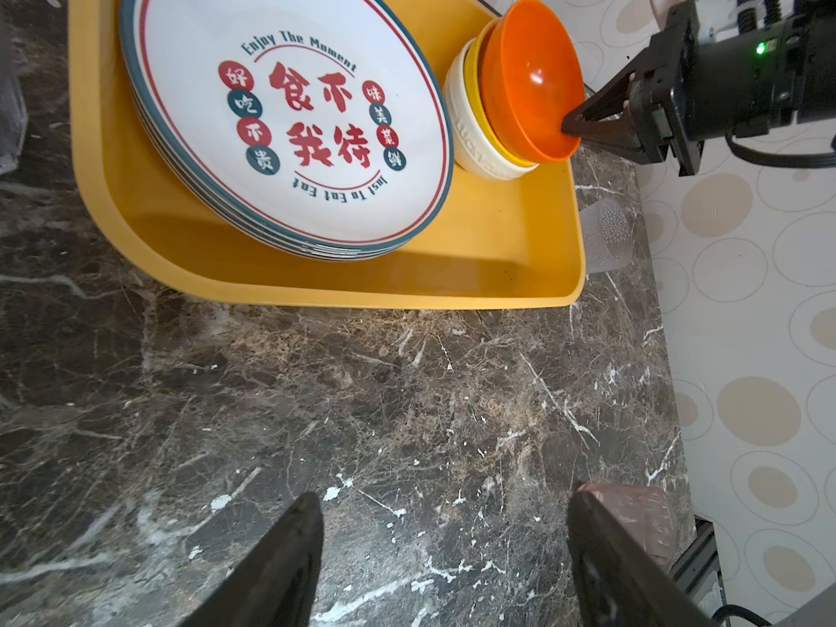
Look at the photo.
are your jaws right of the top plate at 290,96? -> Yes
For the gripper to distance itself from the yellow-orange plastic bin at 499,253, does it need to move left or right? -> Left
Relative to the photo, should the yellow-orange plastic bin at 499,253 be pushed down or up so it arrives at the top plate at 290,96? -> Up
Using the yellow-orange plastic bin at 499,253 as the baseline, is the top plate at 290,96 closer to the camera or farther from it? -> Closer
